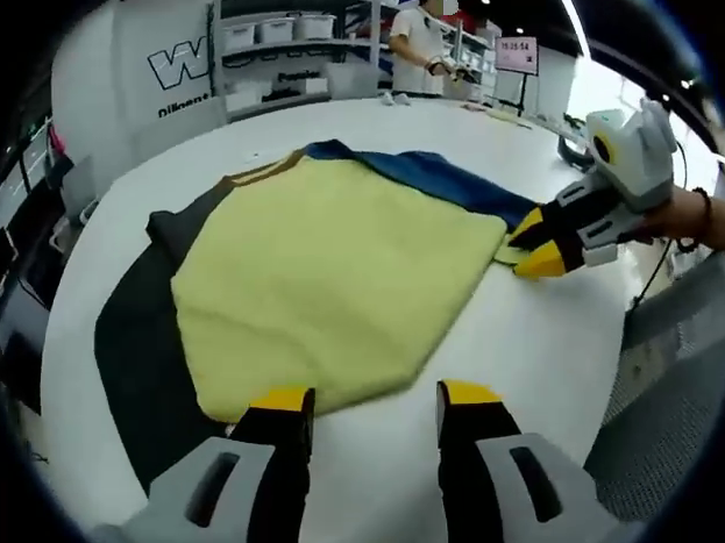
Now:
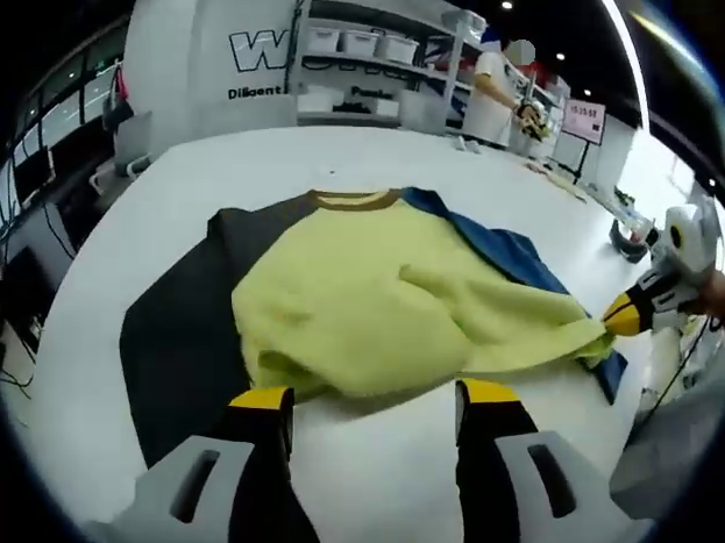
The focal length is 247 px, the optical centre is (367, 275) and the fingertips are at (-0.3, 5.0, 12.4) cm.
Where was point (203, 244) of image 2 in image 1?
[150, 252]
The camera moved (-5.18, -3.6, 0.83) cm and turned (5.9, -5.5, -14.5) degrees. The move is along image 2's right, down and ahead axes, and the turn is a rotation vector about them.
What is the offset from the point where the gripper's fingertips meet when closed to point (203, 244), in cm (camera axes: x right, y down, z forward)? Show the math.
Match in image 1: (150, 252)
Lens distortion: too large to triangulate
Depth by eye ≈ 21.7 cm
Right of the camera ≈ -17.3 cm
Down from the camera ≈ -3.2 cm
From the fingertips = (right, down, depth) − fingertips = (-17.3, -3.2, 21.7) − (-0.3, 5.0, 12.4) = (-17.0, -8.2, 9.3) cm
Between the fingers? no
